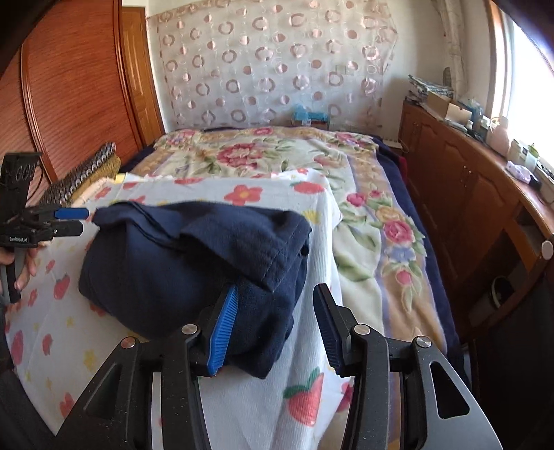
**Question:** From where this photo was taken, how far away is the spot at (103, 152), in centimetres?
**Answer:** The spot at (103, 152) sits 37.6 cm from the camera.

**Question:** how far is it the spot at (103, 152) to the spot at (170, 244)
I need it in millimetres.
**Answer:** In the real scene, the spot at (103, 152) and the spot at (170, 244) are separated by 482 mm, point to point.

